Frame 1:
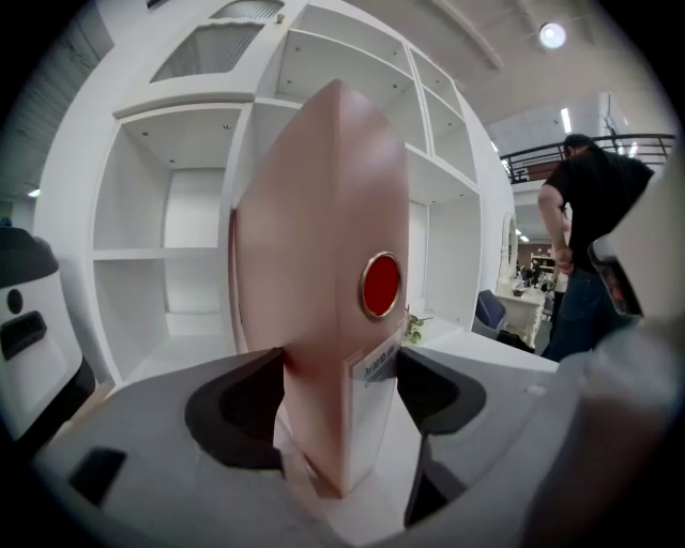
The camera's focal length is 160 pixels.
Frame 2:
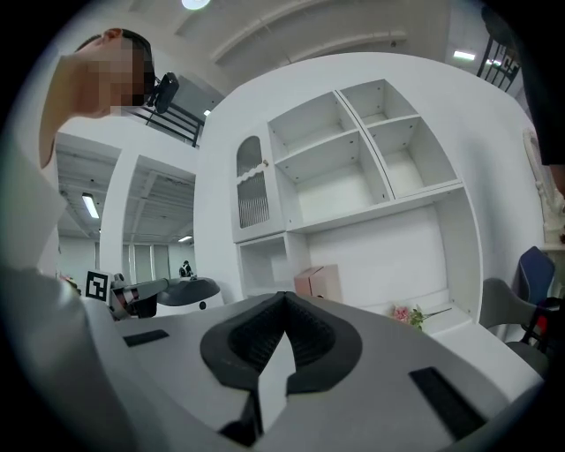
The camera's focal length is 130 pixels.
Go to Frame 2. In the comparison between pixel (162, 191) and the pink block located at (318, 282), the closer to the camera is the pink block located at (318, 282).
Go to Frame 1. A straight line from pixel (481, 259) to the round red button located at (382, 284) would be 62.1cm long.
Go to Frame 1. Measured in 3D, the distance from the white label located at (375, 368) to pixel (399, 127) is 61.5cm.
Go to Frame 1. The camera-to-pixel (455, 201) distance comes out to 53.6cm.
